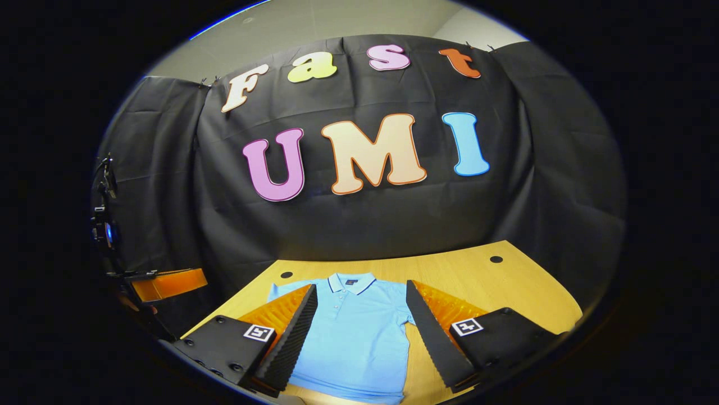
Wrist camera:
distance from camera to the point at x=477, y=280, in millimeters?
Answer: 456
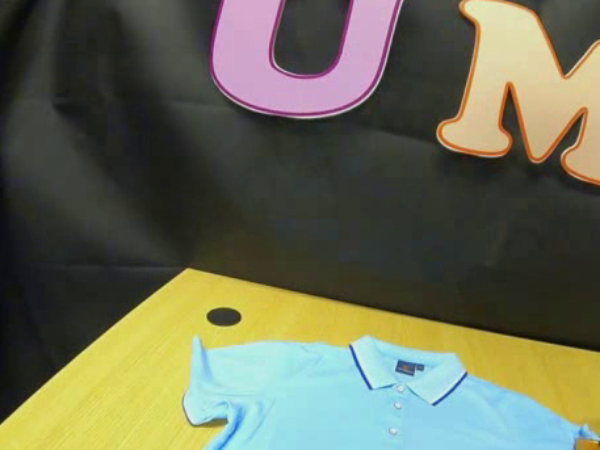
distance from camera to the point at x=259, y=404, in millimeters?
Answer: 425
